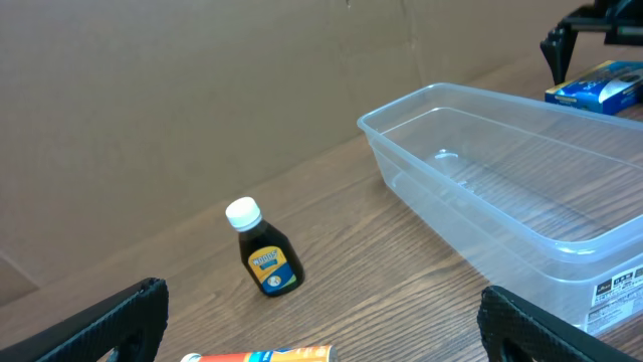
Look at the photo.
the container at pixel [514, 169] less than 60 centimetres from the end effector fingertips
Yes or no?

Yes

How much farther forward along the tool axis is the bottle at pixel [271, 261] than the fingertips? Round it. Spell it out.

Nineteen centimetres

do i go right to grab the bottle at pixel [271, 261]? Yes or no?

No

